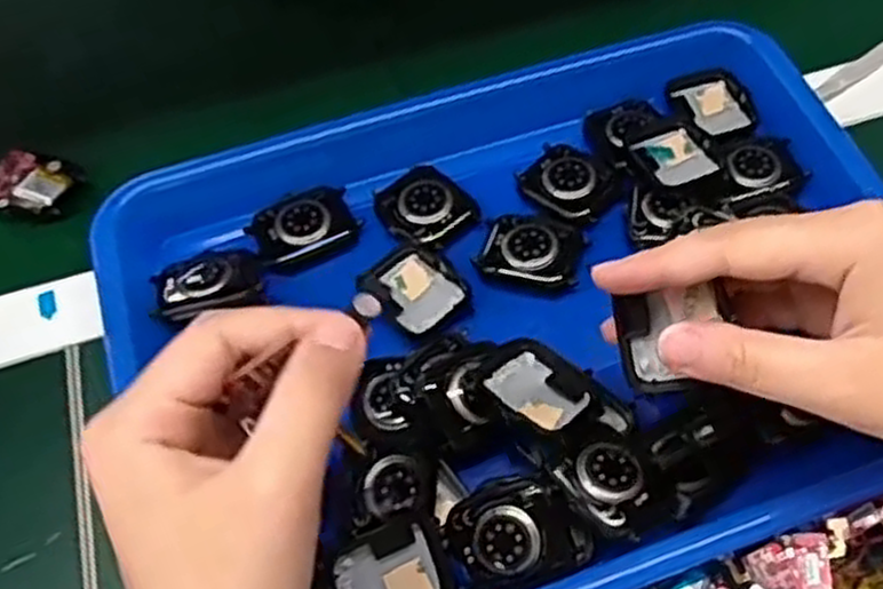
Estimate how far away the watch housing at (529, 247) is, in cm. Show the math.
Opposite edges: (479, 253), (583, 252)
True size ≈ 4.6 cm
Apparent size = √((583 − 479)² + (253 − 252)²) = 104 px
Focal length ≈ 890 px
Distance from the camera = focal length × true size / apparent size = 890 × 4.6 / 104 = 39.4 cm
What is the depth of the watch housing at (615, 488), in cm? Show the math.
Opposite edges: (585, 442), (646, 531)
True size ≈ 3.9 cm
Apparent size = √((646 − 585)² + (531 − 442)²) = 108 px
Distance from the camera = focal length × true size / apparent size = 890 × 3.9 / 108 = 32.1 cm
